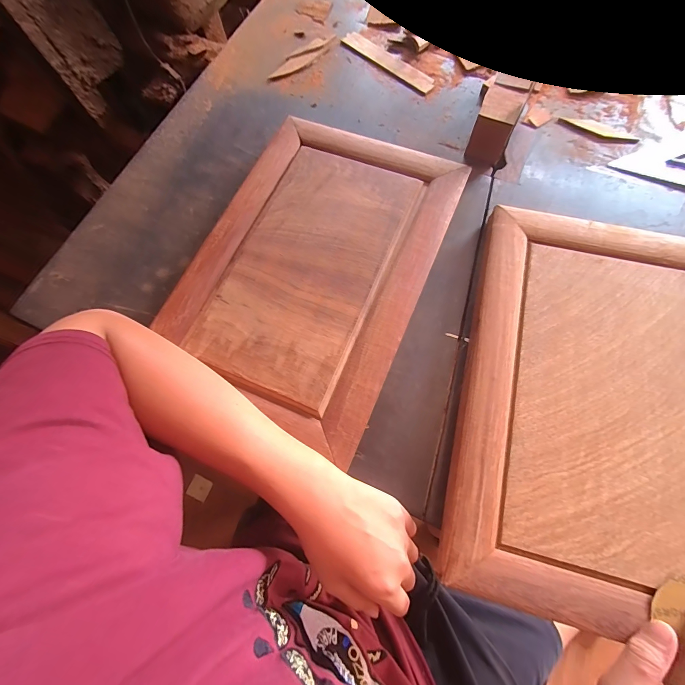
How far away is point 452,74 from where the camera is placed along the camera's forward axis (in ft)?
1.564

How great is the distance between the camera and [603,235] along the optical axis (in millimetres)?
349

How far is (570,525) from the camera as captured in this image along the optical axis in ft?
0.874

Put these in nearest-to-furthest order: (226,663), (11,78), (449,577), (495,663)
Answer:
(226,663) → (449,577) → (495,663) → (11,78)

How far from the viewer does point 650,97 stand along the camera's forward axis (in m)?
0.447

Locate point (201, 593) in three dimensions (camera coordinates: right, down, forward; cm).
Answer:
(-7.5, 13.3, 17.5)

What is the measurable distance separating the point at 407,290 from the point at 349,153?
196mm

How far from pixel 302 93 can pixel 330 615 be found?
64.5 centimetres

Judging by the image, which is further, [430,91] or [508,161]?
[430,91]

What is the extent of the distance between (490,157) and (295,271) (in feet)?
0.943

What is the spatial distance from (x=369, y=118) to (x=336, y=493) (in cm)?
47.4

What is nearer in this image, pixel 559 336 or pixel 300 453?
pixel 300 453

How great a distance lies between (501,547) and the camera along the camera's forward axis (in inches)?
10.46

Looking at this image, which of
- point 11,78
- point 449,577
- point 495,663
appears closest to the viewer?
point 449,577

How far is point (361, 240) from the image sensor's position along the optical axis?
35.5cm

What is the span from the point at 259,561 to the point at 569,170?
0.540 meters

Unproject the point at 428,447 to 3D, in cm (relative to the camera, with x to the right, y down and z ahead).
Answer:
(8.1, 9.9, 31.3)

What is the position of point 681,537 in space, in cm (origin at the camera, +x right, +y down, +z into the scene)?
(26.7, 15.4, 25.9)

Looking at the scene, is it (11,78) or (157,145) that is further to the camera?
(11,78)

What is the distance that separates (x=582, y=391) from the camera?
11.82 inches

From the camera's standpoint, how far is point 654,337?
1.023 ft

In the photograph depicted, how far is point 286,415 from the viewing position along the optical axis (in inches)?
12.00

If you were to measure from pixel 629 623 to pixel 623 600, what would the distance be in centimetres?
1.4
